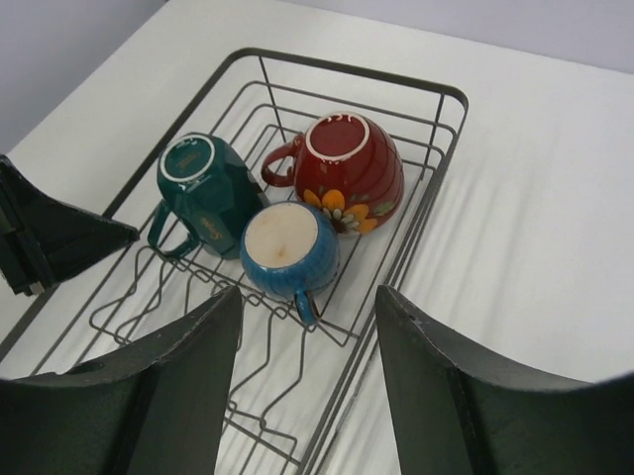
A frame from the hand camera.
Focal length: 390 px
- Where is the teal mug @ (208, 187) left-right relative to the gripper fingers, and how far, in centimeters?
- 8.3 centimeters to the left
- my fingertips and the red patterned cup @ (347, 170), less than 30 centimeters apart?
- yes
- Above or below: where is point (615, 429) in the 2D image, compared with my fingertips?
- below
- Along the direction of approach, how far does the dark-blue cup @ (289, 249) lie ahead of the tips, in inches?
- 4.5 inches
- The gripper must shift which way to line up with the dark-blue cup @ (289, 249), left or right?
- left
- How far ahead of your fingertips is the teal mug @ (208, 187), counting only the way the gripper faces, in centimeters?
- 15.3 centimeters
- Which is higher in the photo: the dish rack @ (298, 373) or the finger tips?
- the finger tips
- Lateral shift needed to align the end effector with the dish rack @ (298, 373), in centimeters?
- 1.3 centimeters to the left
